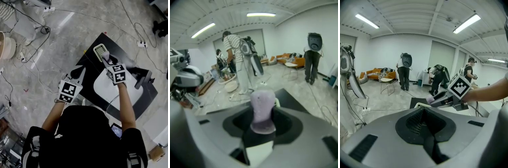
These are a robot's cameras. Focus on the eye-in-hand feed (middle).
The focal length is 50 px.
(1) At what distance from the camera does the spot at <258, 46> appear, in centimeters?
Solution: That's 338 centimeters.
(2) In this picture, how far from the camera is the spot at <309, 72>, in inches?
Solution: Around 37 inches.
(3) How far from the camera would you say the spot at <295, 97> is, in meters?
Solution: 0.92 meters from the camera.
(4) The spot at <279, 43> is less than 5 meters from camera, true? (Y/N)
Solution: Y.
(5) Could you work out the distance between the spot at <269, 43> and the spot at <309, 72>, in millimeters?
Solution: Just about 3510 millimeters.
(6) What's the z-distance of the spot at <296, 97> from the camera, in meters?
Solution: Roughly 0.91 meters.
